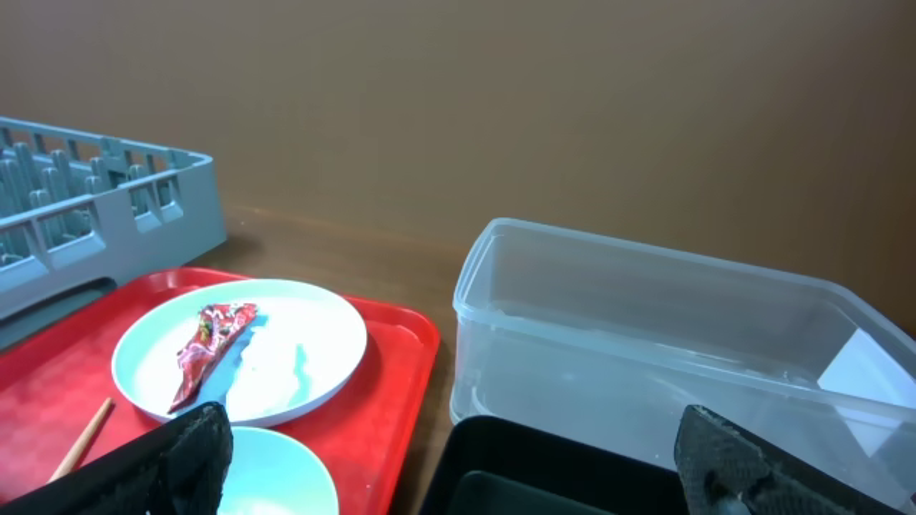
The approach-axis offset between the TCP and the plate at (274, 351) is 24 centimeters.
The lateral offset of the plate at (274, 351) from the gripper fingertips is 15 centimeters to the left.
The three-part move needed to put the fingertips on the black tray at (573, 472) is 7 centimeters to the right, 17 centimeters down and 14 centimeters forward.
